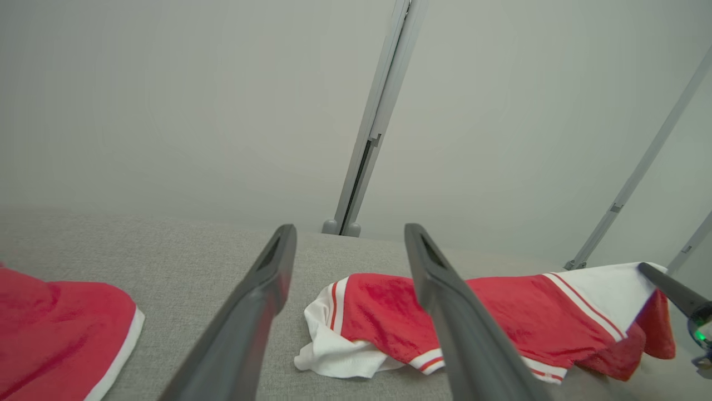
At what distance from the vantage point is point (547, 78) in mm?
727

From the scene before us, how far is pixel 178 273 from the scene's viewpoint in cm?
26.5

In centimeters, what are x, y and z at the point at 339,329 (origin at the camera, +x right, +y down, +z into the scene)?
(-1.5, 9.8, 22.5)

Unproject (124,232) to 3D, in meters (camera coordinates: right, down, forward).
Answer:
(-0.271, 0.024, 0.305)

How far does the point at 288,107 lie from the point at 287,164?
13.2 cm

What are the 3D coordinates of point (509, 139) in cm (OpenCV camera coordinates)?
(44.0, -21.1, 78.1)

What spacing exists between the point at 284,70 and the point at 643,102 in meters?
1.114

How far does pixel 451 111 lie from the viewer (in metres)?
0.708

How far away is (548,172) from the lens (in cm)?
86.4

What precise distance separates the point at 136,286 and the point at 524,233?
107.0 cm

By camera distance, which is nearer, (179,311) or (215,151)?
(179,311)

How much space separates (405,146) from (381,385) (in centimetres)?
60.4

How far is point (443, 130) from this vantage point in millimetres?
726

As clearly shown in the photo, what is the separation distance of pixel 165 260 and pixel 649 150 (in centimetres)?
141.9

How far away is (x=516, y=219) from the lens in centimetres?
91.9

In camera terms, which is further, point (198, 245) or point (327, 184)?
point (327, 184)

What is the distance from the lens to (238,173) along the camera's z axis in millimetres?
644

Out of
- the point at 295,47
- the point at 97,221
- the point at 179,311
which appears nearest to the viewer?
the point at 179,311

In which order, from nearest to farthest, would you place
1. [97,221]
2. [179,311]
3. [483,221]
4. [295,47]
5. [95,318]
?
[95,318]
[179,311]
[97,221]
[295,47]
[483,221]

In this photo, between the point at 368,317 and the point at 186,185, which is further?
the point at 186,185

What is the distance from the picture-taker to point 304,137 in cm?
64.8

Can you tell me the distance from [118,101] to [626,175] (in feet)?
4.982

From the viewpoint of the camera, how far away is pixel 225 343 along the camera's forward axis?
60mm
